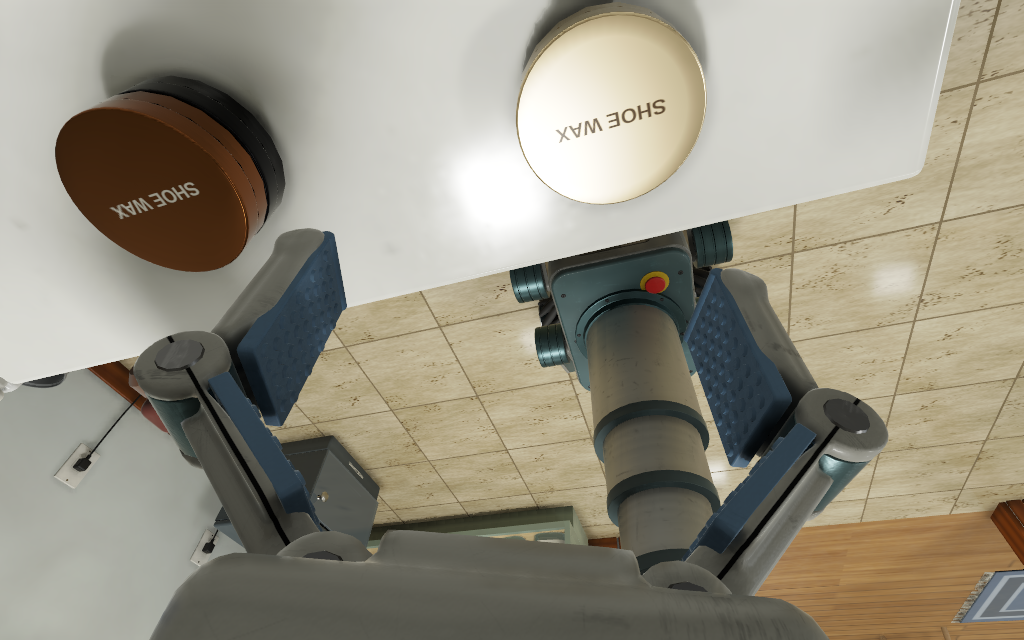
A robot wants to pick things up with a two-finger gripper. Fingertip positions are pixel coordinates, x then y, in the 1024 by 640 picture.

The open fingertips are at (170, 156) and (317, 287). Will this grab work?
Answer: No

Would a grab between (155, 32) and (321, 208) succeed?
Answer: No

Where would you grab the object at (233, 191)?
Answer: [[99, 80], [269, 239]]

